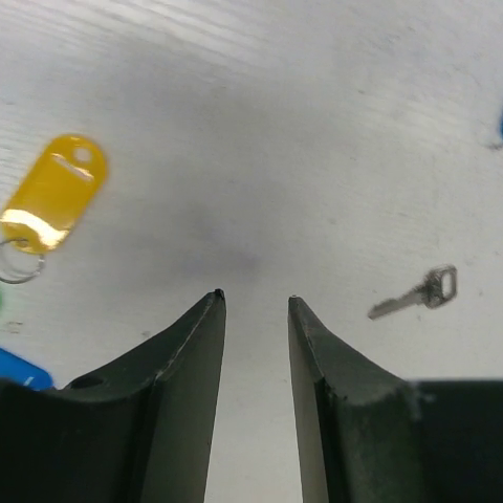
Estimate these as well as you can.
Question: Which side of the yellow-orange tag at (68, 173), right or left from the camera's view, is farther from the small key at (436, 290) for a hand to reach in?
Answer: left

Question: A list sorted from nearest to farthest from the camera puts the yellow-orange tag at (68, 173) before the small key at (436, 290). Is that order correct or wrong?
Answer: correct

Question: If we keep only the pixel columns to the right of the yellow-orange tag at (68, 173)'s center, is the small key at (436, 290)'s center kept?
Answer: yes

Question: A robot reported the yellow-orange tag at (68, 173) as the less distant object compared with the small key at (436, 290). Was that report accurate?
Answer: yes

